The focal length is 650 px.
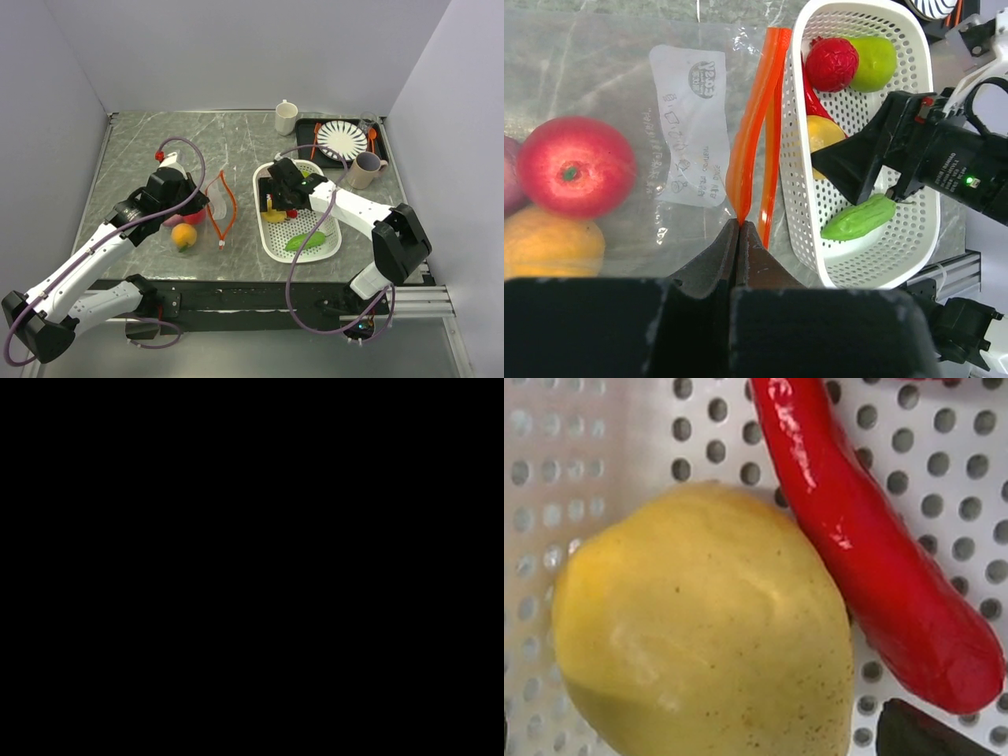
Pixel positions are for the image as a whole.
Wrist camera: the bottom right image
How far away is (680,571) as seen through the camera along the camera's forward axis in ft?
0.45

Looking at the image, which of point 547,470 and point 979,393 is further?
point 979,393

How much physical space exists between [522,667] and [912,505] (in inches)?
4.69

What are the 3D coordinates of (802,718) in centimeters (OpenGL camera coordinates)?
(1.1, -3.5, -14.8)

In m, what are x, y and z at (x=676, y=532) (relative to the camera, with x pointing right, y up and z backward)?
(-0.017, 0.007, -0.141)

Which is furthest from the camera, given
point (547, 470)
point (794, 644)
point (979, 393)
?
point (979, 393)

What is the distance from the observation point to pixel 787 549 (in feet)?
0.48

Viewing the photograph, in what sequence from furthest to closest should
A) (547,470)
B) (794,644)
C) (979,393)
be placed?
(979,393)
(547,470)
(794,644)

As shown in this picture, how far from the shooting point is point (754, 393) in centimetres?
17.4

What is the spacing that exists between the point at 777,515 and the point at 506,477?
64mm

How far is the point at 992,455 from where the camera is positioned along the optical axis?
0.624 feet

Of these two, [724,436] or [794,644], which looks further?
[724,436]

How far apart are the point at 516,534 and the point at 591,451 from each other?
40 mm

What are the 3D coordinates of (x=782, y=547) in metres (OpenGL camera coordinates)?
(0.006, 0.004, -0.146)

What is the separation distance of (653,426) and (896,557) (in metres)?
0.08

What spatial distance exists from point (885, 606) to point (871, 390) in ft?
0.20

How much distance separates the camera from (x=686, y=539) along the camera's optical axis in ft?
0.46

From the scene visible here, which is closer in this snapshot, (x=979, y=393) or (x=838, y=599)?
(x=838, y=599)

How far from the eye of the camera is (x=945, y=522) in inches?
7.72

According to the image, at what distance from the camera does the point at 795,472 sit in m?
0.17

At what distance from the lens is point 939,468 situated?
196 millimetres

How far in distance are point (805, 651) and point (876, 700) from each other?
3.19 inches

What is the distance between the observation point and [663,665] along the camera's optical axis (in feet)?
0.46
